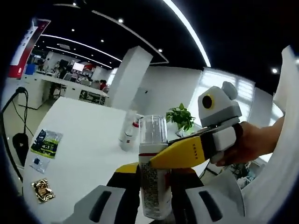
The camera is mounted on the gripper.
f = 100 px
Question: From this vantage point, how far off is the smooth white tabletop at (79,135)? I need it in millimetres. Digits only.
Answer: 359

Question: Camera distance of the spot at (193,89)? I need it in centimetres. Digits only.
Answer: 265.2

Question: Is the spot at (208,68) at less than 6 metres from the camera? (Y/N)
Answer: Y.

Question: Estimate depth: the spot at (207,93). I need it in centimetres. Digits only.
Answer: 15.1

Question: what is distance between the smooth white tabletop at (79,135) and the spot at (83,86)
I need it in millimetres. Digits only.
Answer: 2651

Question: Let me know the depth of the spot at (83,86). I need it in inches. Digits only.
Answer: 85.6

